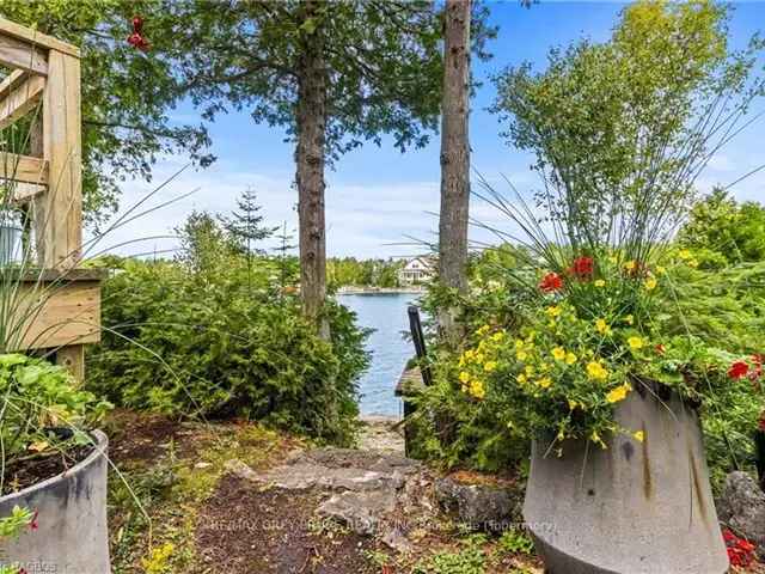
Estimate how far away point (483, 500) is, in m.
1.704
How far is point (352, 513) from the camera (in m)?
1.745
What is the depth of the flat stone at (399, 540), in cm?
163.3
